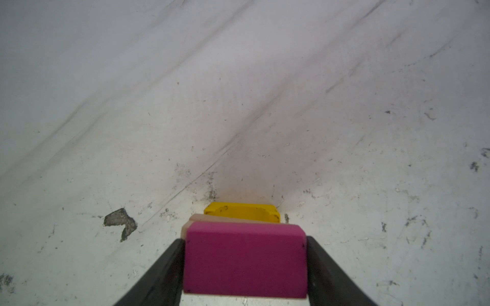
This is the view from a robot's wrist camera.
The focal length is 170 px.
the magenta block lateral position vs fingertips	right: 0.003 metres
